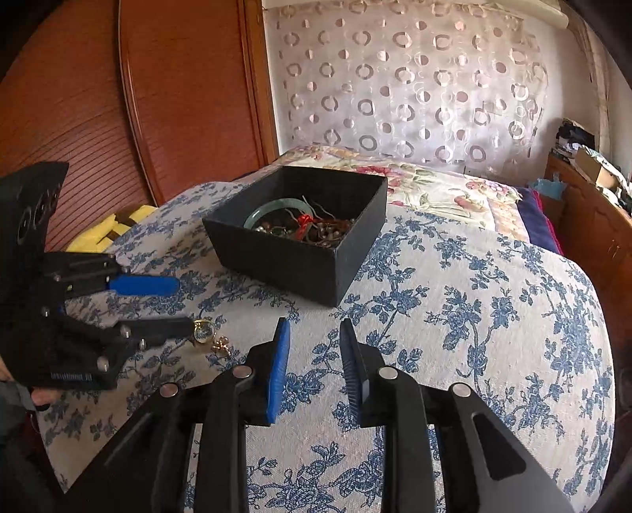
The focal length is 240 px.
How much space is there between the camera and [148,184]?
29.34 inches

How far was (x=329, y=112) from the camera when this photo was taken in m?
1.814

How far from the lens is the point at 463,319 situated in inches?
6.22

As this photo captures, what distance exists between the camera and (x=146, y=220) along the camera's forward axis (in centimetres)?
35.2

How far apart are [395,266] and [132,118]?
96.9 centimetres

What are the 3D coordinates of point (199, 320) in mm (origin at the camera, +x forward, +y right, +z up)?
(181, -95, -45)

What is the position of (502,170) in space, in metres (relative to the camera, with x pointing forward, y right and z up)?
(1.398, 1.499, 0.765)

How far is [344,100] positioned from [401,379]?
2175 mm

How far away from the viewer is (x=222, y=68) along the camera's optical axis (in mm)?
826

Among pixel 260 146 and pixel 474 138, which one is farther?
pixel 474 138

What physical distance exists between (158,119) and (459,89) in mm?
1930

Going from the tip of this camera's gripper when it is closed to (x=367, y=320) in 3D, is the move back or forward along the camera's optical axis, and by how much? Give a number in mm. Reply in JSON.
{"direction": "forward", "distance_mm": 42}

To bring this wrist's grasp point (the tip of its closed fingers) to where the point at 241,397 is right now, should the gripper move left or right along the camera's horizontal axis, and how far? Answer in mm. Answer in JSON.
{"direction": "left", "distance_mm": 24}

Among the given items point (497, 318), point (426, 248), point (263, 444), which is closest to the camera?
point (263, 444)

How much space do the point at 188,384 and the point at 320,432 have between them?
9.7 centimetres

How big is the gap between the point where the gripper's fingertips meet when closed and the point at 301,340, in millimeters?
39

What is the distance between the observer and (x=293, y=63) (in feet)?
5.227

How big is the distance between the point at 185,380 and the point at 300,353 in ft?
0.286

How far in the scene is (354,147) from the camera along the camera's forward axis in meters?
1.946

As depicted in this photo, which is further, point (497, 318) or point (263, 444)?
point (497, 318)

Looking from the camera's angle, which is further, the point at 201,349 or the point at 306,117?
the point at 306,117

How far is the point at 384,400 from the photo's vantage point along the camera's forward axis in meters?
0.069

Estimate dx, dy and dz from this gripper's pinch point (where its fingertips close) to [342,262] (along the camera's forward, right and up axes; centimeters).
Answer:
(3.1, 1.7, 3.9)

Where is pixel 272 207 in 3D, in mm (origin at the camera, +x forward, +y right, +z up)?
(256, -45, 63)

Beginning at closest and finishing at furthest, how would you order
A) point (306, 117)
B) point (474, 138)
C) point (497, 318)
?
point (497, 318) → point (474, 138) → point (306, 117)

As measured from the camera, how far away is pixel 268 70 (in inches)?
66.46

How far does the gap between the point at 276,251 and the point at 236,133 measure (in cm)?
120.5
